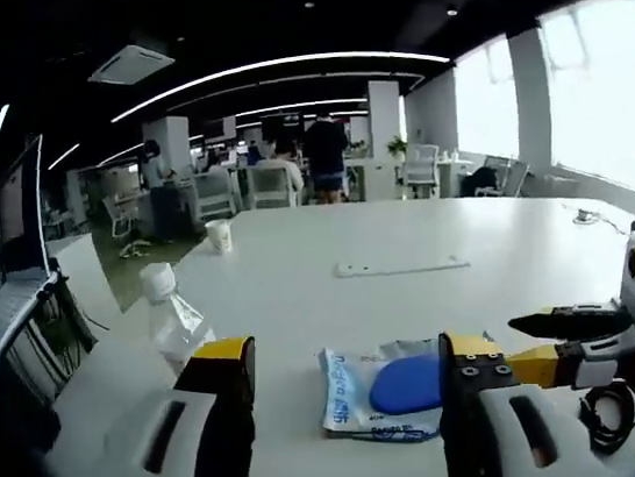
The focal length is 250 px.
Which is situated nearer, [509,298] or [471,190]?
[509,298]

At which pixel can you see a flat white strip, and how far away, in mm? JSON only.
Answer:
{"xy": [399, 265], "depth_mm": 498}

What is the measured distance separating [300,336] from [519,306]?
1.197 feet

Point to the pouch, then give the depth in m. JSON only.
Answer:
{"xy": [344, 394], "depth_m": 0.222}

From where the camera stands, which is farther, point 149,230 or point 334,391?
point 149,230

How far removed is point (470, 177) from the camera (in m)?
2.21

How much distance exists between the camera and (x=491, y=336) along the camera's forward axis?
0.27 meters

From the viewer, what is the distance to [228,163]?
10.488 ft

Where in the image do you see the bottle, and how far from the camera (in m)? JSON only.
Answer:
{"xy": [176, 325], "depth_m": 0.171}

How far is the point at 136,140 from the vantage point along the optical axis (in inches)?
141.38

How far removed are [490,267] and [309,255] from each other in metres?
0.42

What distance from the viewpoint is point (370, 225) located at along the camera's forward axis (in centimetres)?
75.1

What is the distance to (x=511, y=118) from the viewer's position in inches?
85.02

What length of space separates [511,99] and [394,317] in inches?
137.21

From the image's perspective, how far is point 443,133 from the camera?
408.7cm

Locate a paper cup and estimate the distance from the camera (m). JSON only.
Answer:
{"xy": [219, 235], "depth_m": 0.635}

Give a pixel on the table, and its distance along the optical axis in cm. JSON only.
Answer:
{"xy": [408, 296], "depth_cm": 39.7}

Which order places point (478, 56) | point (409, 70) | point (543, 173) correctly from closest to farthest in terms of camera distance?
point (543, 173) < point (478, 56) < point (409, 70)

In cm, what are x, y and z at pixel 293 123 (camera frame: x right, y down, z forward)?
(-35.1, -156.8, 312.3)

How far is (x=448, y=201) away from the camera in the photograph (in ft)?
3.09

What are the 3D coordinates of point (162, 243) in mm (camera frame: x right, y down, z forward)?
(-2323, 89, 3142)

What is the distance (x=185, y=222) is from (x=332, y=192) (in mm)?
2155
